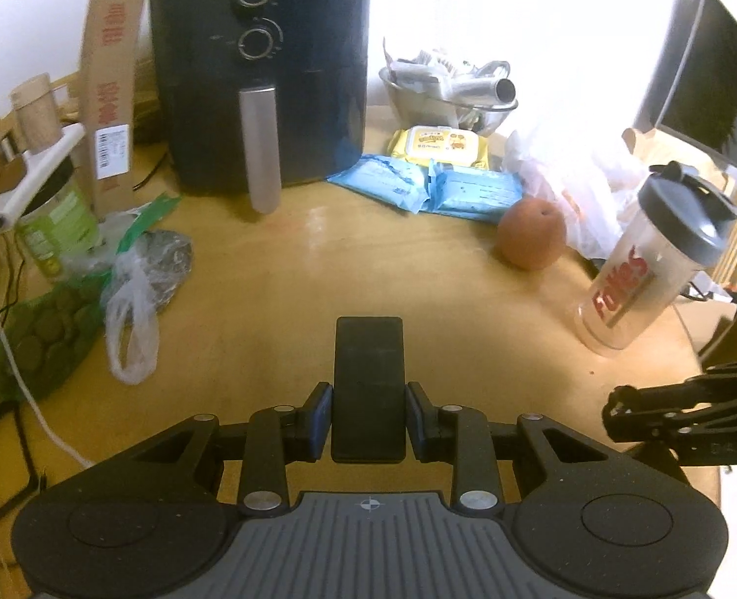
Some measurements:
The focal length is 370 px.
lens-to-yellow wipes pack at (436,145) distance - 45.8 cm
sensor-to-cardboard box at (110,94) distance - 26.9 cm
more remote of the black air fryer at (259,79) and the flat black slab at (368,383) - the black air fryer
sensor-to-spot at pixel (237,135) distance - 34.8 cm
